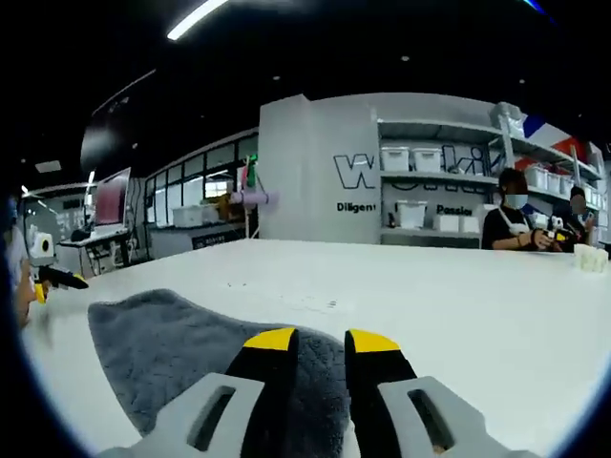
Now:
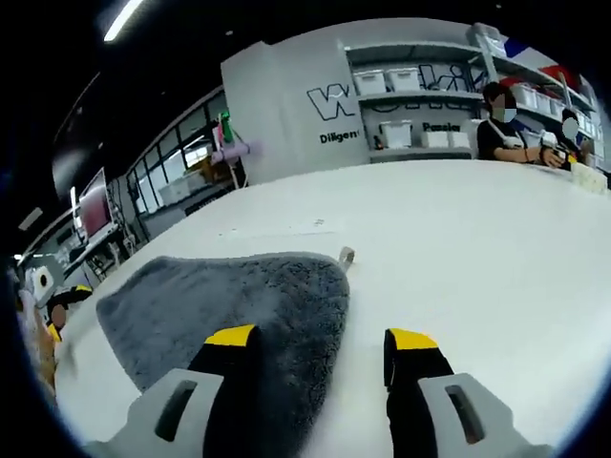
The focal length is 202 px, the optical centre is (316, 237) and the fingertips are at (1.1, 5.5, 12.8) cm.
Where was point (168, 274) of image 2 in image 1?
[174, 312]
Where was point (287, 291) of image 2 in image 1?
[305, 365]
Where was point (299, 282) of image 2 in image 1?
[317, 360]
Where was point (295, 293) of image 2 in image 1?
[312, 370]
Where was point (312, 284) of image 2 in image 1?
[328, 365]
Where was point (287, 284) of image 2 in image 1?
[306, 359]
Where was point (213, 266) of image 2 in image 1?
[226, 325]
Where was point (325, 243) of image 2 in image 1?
[336, 325]
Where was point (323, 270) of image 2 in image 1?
[336, 352]
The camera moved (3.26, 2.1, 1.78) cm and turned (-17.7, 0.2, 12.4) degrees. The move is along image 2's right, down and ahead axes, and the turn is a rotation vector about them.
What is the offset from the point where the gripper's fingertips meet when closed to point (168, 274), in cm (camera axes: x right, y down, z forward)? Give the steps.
In image 1: (174, 312)
Lens distortion: too large to triangulate
Estimated depth ≈ 20.9 cm
Right of the camera ≈ -19.4 cm
Down from the camera ≈ 4.8 cm
Offset = (right, down, depth) - fingertips = (-19.4, 4.8, 20.9) - (1.1, 5.5, 12.8) = (-20.5, -0.7, 8.1) cm
Between the fingers? no
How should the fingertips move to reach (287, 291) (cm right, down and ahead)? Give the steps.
In image 1: (305, 365)
Lens distortion: too large to triangulate
Estimated depth ≈ 14.0 cm
Right of the camera = (x - centre x) × depth / focal length = (287 - 316) × 14.0 / 202 = -2.0 cm
Down from the camera = (y - centre y) × depth / focal length = (291 - 237) × 14.0 / 202 = 3.7 cm
Offset = (right, down, depth) - fingertips = (-2.0, 3.7, 14.0) - (1.1, 5.5, 12.8) = (-3.1, -1.8, 1.2) cm
Between the fingers? maybe
